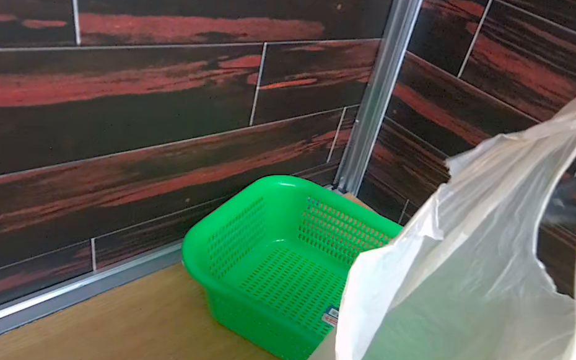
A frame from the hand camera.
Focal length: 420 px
Operator: Work out how far the surface at [349, 8] is from the camera's viewpoint. (Unit: metres)
Robot: 0.655 meters
Operator: Find the depth of the surface at [264, 353]. (Unit: metres)
Robot: 0.484 meters
Operator: How far does the camera sit from the surface at [419, 43] in metres?
Robot: 0.724 meters
Operator: Say the depth of the surface at [277, 8]. (Unit: metres)
Robot: 0.556 meters
